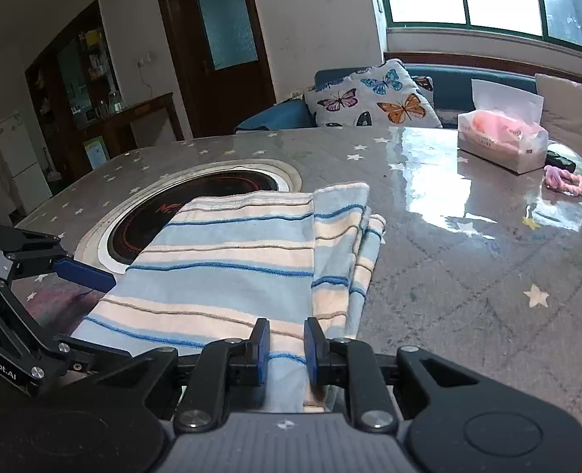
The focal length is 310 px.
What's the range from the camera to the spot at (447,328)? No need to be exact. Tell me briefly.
Depth: 17 centimetres.

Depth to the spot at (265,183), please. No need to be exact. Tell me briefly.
It's about 42 centimetres away.

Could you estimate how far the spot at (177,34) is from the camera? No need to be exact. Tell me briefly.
Close to 209 centimetres.

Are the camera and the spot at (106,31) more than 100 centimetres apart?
yes

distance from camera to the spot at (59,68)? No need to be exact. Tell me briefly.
Roughly 306 centimetres.

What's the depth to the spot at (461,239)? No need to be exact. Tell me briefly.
Around 24 centimetres.

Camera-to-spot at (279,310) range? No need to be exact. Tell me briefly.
Roughly 18 centimetres.

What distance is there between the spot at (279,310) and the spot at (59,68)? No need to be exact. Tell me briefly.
I'd say 509 centimetres.

